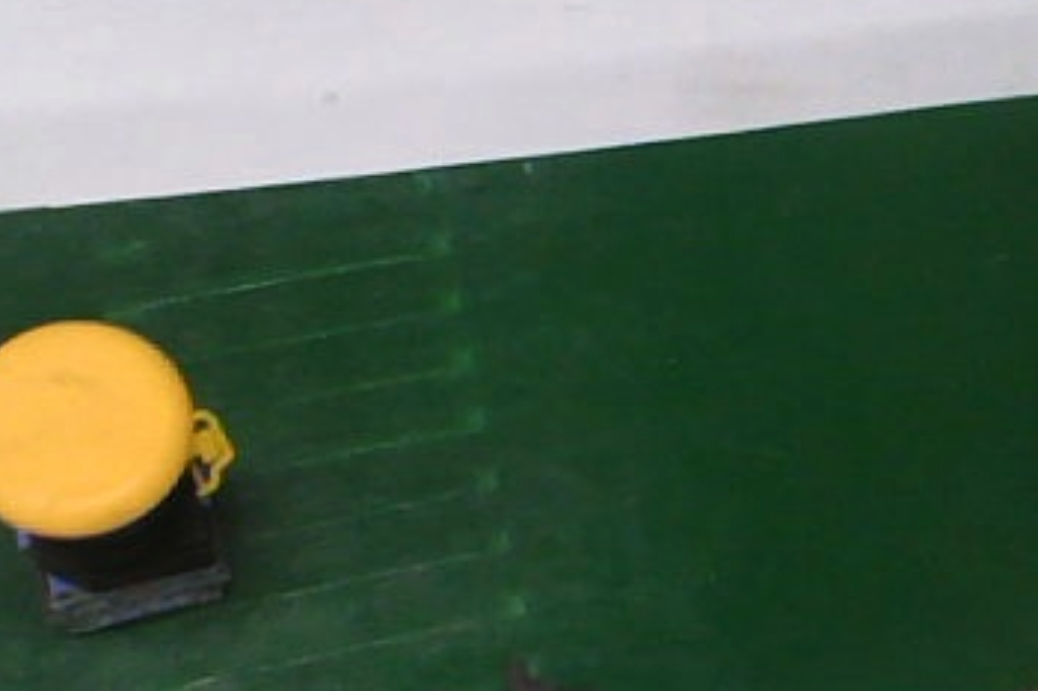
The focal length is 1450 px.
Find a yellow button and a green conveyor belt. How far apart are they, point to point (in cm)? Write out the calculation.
Yellow button: pixel (72, 422), depth ≈ 23.6 cm
Green conveyor belt: pixel (680, 422), depth ≈ 32.9 cm
Offset in the image plane ≈ 11.1 cm
Depth offset = 32.9 - 23.6 = 9.3 cm
Distance = √(offset in the image plane² + depth offset²) = √(11.1² + 9.3²) = 14.5 cm
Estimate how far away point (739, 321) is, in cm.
34.0
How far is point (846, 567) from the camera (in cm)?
32.1
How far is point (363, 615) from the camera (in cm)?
30.7
